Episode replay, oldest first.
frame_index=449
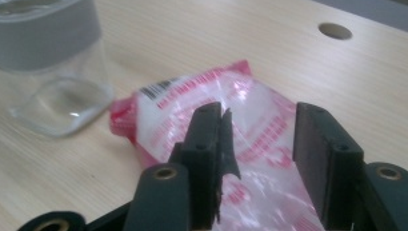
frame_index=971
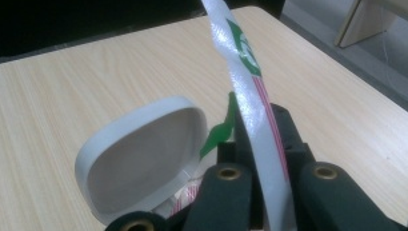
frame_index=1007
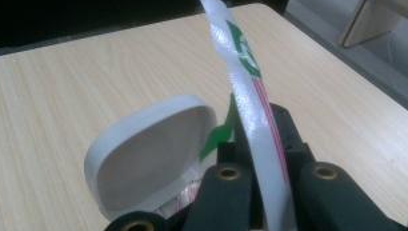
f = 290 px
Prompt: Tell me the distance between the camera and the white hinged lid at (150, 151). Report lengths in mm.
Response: 150

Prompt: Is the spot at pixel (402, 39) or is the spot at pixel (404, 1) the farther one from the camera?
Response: spot at pixel (402, 39)

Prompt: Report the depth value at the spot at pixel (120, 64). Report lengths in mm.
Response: 436

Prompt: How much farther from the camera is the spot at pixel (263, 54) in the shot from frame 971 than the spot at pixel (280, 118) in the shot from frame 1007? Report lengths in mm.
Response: 401

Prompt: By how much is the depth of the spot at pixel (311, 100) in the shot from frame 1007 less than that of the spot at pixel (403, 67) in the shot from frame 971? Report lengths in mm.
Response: 1181

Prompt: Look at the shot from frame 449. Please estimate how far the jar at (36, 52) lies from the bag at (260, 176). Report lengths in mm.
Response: 158

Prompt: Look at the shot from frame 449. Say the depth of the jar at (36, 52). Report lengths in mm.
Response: 189

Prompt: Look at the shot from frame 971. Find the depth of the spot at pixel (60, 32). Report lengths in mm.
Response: 828

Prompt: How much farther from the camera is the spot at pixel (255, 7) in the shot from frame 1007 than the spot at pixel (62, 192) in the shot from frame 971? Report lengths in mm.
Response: 287

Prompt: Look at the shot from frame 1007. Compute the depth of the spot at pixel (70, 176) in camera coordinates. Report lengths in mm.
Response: 313

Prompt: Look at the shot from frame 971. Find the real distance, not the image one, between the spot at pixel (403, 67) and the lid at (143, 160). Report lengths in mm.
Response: 1914

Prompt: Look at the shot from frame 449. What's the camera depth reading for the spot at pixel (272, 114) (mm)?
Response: 192

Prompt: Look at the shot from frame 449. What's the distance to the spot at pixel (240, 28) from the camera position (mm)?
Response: 392

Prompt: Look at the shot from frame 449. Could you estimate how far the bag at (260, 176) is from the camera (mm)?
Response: 171

